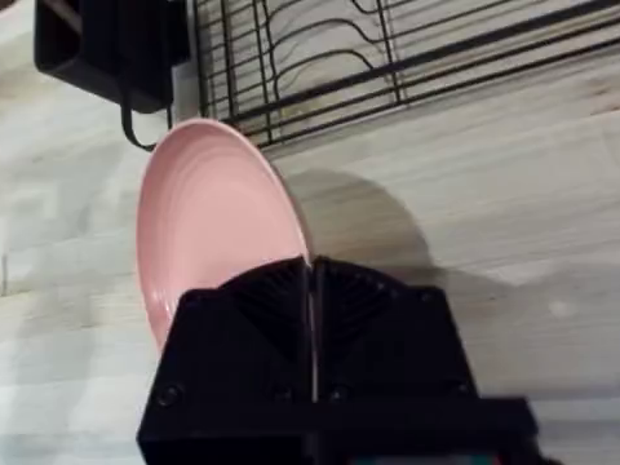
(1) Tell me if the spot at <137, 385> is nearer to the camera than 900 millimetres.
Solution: yep
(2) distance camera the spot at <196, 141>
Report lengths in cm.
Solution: approximately 23.6 centimetres
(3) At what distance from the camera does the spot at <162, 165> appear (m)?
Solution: approximately 0.250 metres
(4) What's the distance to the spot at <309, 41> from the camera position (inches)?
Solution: approximately 16.2 inches
